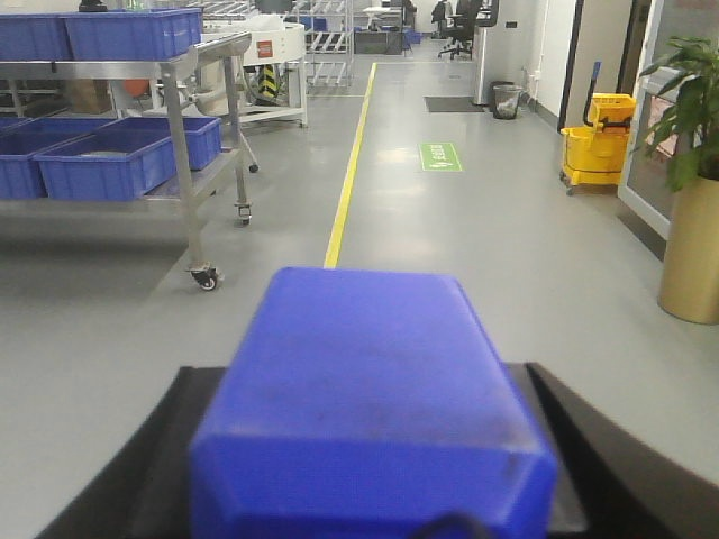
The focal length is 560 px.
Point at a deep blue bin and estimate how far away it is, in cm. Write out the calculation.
Location: (367, 414)
Endpoints: (211, 403), (524, 403)
Size in pixels = 524 - 211 = 313 px
Actual size: about 4.4 cm
Distance = focal length * actual size / size in pixels = 560 * 4.4 / 313 = 7.9 cm
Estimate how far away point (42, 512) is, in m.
1.27
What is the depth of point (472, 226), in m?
2.74
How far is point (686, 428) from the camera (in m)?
1.47
